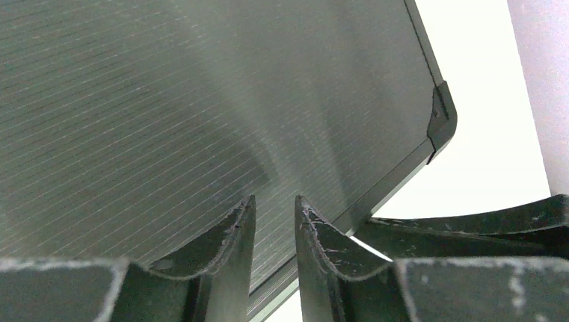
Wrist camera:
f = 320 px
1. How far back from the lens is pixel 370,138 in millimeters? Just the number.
195
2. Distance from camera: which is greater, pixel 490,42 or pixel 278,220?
pixel 490,42
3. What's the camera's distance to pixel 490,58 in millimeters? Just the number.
467
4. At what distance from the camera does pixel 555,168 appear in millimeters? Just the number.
578
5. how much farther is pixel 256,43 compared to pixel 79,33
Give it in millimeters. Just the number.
39
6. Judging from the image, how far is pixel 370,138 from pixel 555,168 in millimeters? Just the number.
576
